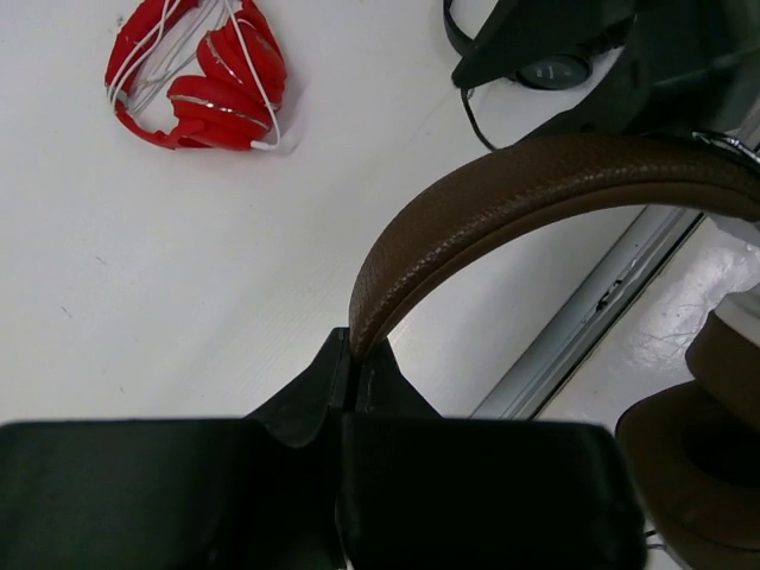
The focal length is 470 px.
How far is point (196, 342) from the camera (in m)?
0.454
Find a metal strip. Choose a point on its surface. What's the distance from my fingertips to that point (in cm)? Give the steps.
Where the fingertips would meet: pixel (361, 341), depth ≈ 14.9 cm
Metal strip: pixel (660, 228), depth ≈ 40.8 cm
Ahead = object depth - fingertip depth = 40.8 - 14.9 = 25.9 cm
Right of the fingertips ≈ 25.4 cm
Down from the fingertips ≈ -7.0 cm
Distance = √(ahead² + right² + down²) = √(25.9² + 25.4² + (-7.0)²) = 36.9 cm
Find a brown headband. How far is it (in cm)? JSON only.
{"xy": [526, 187], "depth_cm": 10.1}
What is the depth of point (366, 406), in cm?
8.7
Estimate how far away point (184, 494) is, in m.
0.031
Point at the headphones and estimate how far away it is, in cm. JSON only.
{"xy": [226, 109], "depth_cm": 40.0}
